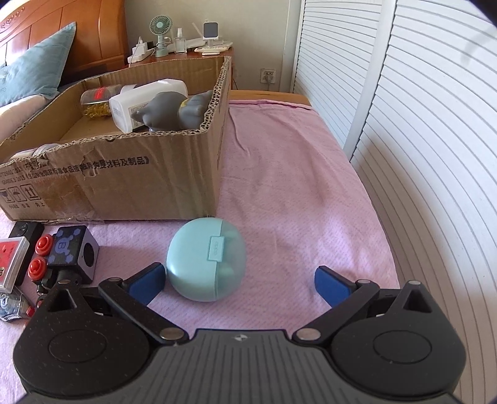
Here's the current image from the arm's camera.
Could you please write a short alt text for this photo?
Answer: A robot gripper reaches over a pink cloth towards a round mint-green case beside an open cardboard box.
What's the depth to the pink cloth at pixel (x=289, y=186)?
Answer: 206 millimetres
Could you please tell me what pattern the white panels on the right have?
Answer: Horizontal louvred slats
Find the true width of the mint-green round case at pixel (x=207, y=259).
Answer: 47 millimetres
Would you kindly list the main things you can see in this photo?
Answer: There is a cardboard box with several items inside, a round mint-green case, a black gripper with blue tips, a pink cloth, small boxy objects with red knobs, a blue pillow, a wooden headboard, a small fan and white slatted doors.
